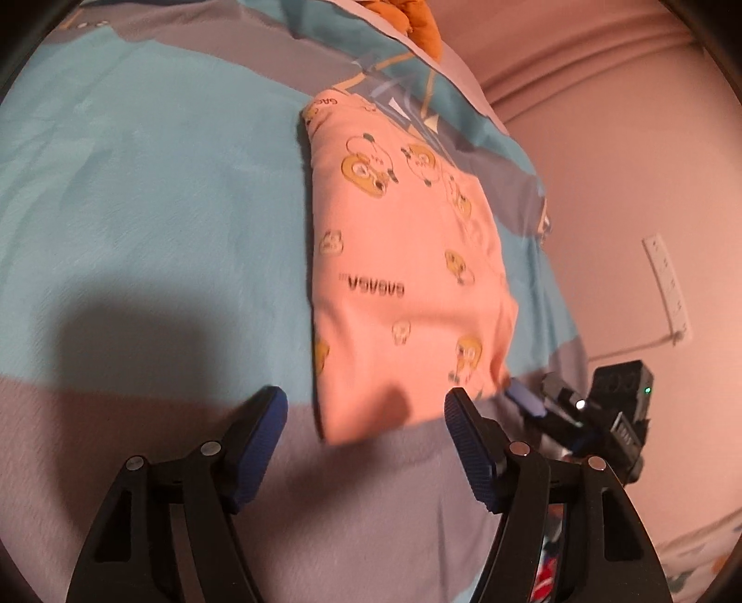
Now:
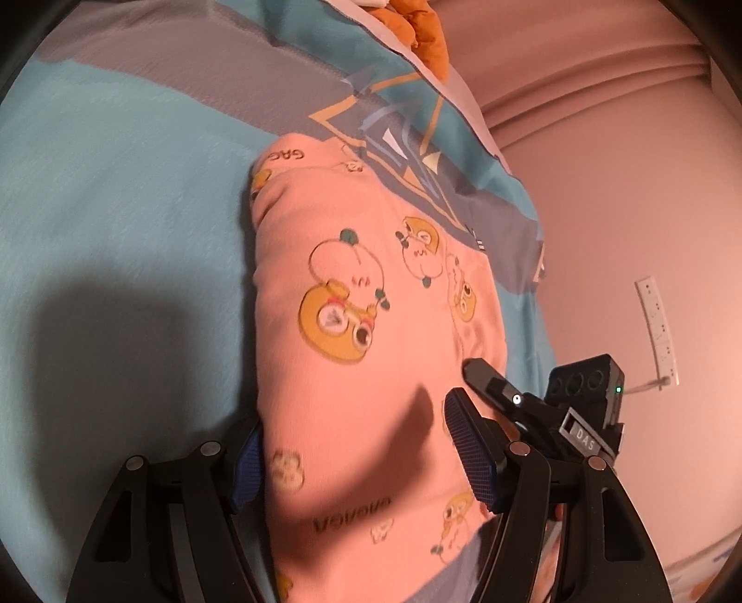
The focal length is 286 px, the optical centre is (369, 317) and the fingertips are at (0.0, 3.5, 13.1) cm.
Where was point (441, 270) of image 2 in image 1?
[438, 178]
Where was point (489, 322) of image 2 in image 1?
[484, 221]
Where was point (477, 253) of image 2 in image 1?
[469, 175]
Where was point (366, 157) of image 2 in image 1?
[377, 108]
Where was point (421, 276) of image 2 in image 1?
[423, 178]
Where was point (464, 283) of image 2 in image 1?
[460, 193]
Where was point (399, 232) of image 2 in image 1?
[403, 149]
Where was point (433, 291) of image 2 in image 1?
[434, 190]
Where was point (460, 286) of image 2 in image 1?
[456, 194]
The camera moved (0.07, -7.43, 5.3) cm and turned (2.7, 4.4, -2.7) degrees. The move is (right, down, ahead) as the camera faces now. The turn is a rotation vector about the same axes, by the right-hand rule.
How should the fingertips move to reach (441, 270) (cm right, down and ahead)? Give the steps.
Match in image 1: (438, 178)
Lens distortion: too large to triangulate
Depth by eye ≈ 16.9 cm
Right of the camera ≈ 4.4 cm
Down from the camera ≈ -2.9 cm
Offset = (right, down, depth) - fingertips = (4.4, -2.9, 16.9) - (0.0, 3.5, 13.1) = (4.4, -6.4, 3.8) cm
Is that point where the fingertips would close? no
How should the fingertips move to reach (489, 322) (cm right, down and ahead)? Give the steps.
Match in image 1: (484, 221)
Lens distortion: too large to triangulate
Depth by eye ≈ 19.6 cm
Right of the camera ≈ 8.8 cm
Down from the camera ≈ 0.3 cm
Offset = (right, down, depth) - fingertips = (8.8, 0.3, 19.6) - (0.0, 3.5, 13.1) = (8.8, -3.2, 6.5) cm
Is that point where the fingertips would close? no
